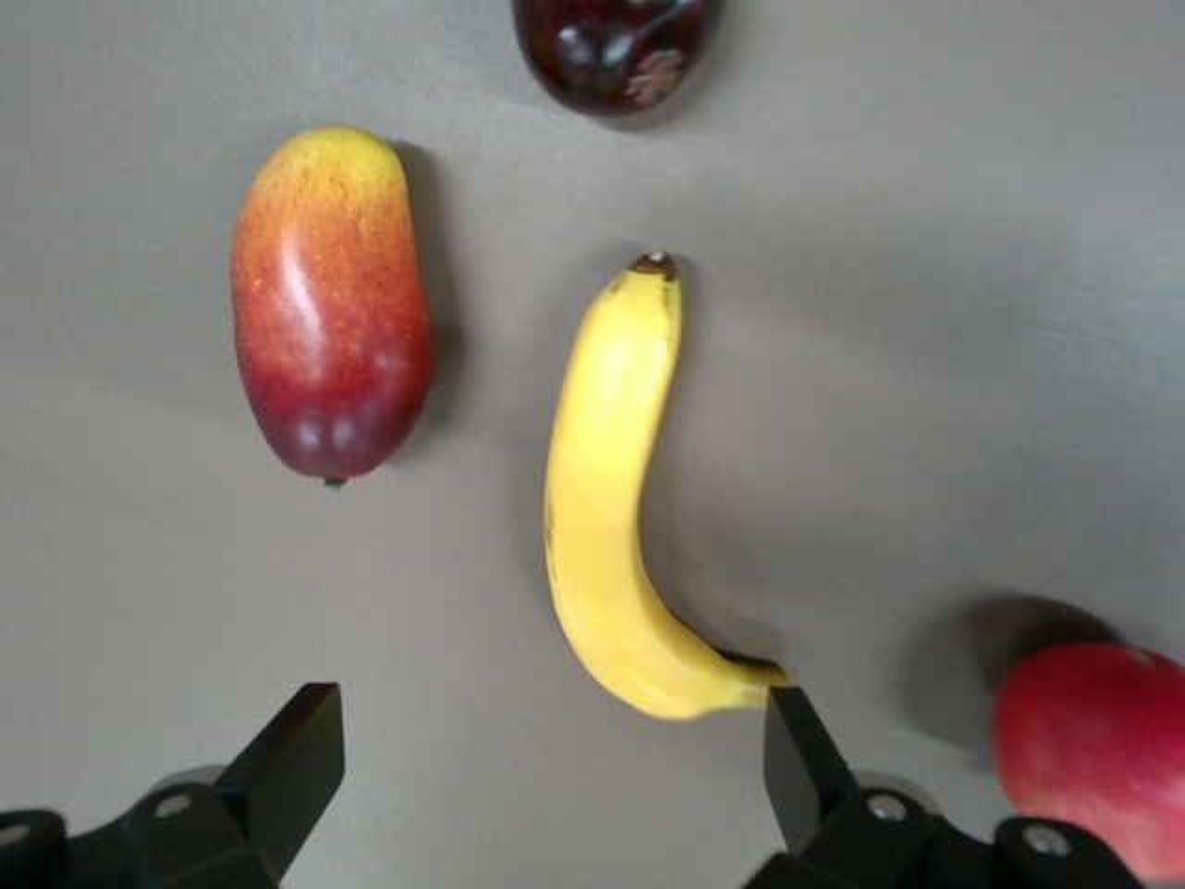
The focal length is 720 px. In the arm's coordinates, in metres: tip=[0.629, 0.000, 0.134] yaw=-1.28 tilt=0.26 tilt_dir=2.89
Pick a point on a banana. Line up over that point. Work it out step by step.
Banana: pixel (602, 499)
Spot straight below the gripper: (607, 539)
Offset right in the image ≈ 0.000 m
Offset up in the image ≈ 0.016 m
Image right, in the arm's axes = (cos(yaw), sin(yaw)) = (cos(-1.28), sin(-1.28)) = (0.287, -0.958)
Image up, in the arm's axes = (-sin(yaw), cos(yaw)) = (0.958, 0.287)
Move = offset right × image right + offset up × image up = 0.000 × (0.287, -0.958) + 0.016 × (0.958, 0.287) = (0.015, 0.005) m
Target = tip + move = (0.629, 0.000) + (0.015, 0.005) = (0.644, 0.005) m
Length of the move = √(0.015² + 0.005²) = 0.016 m
Already lined up (within 0.02 m)? 0.016 < 0.02, so yes
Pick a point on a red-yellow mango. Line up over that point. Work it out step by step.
Red-yellow mango: pixel (332, 306)
Spot straight below the gripper: (607, 539)
Offset right in the image ≈ -0.084 m
Offset up in the image ≈ 0.086 m
Image right, in the arm's axes = (cos(yaw), sin(yaw)) = (cos(-1.28), sin(-1.28)) = (0.287, -0.958)
Image up, in the arm's axes = (-sin(yaw), cos(yaw)) = (0.958, 0.287)
Move = offset right × image right + offset up × image up = -0.084 × (0.287, -0.958) + 0.086 × (0.958, 0.287) = (0.058, 0.105) m
Target = tip + move = (0.629, 0.000) + (0.058, 0.105) = (0.687, 0.105) m
Length of the move = √(0.058² + 0.105²) = 0.120 m
Already lined up (within 0.02 m)? 0.120 ≥ 0.02, so no
